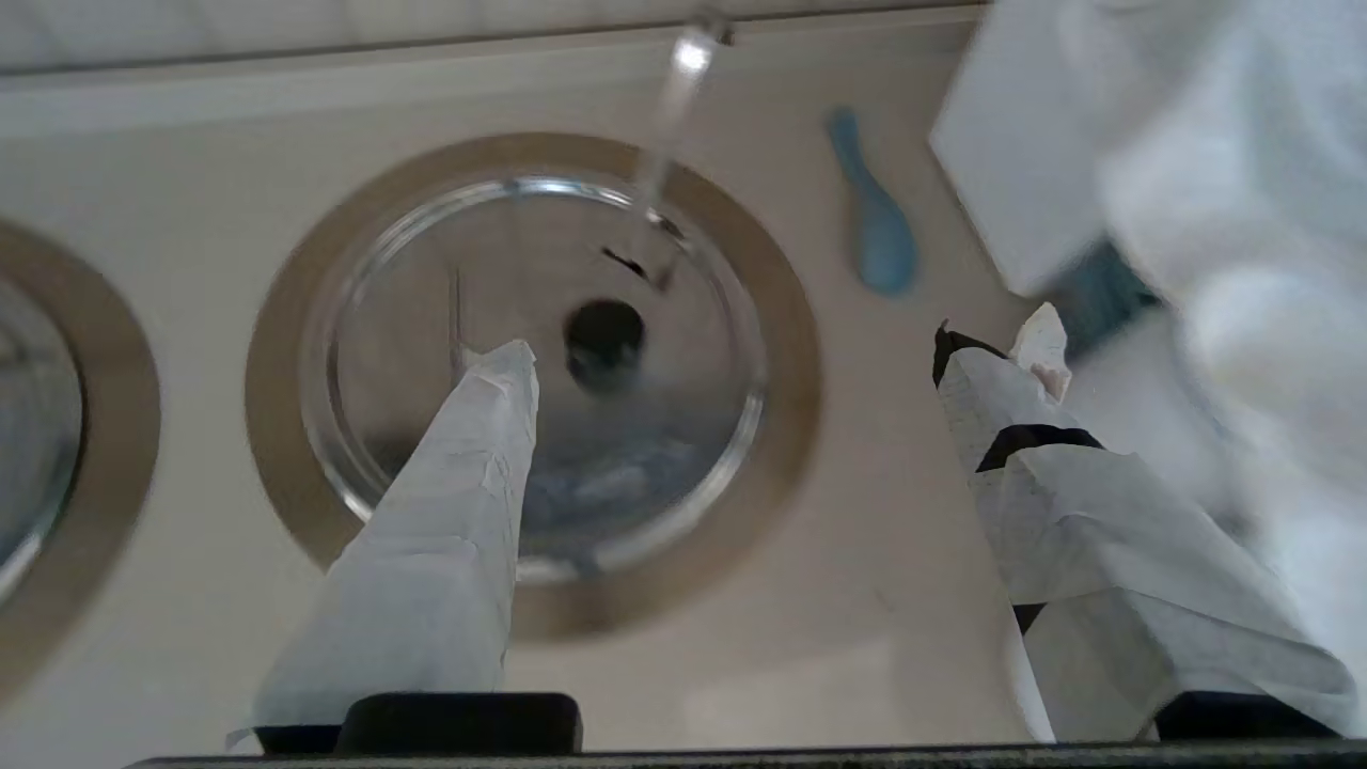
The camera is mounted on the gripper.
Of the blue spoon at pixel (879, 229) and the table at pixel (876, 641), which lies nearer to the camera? the table
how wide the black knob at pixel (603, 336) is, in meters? 0.043 m
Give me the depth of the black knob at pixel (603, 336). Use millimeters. 381 mm
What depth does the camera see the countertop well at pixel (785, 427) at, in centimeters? 38.9 cm
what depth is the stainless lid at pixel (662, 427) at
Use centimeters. 38.3 cm
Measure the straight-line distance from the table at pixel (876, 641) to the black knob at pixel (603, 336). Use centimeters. 21.5 cm
